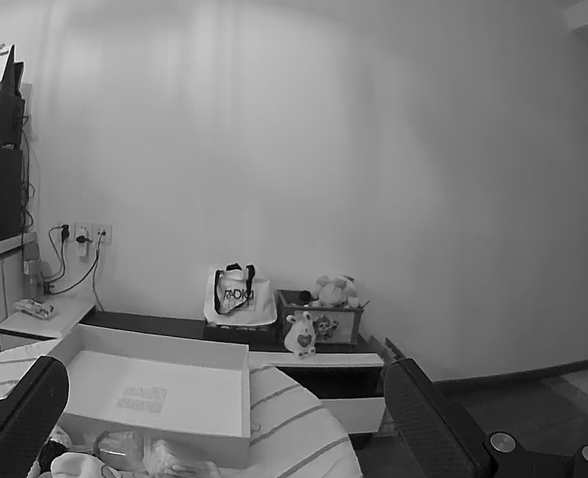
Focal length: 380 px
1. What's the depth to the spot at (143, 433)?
Around 0.33m.
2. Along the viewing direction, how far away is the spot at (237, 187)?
Around 1.56m.
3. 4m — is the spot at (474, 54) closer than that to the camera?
Yes.
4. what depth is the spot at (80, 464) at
Around 0.23m.
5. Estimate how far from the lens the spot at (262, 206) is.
Around 1.59m.
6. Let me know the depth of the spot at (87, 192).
Around 1.43m.
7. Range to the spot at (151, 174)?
Around 1.48m.
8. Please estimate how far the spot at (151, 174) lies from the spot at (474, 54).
Around 1.77m.
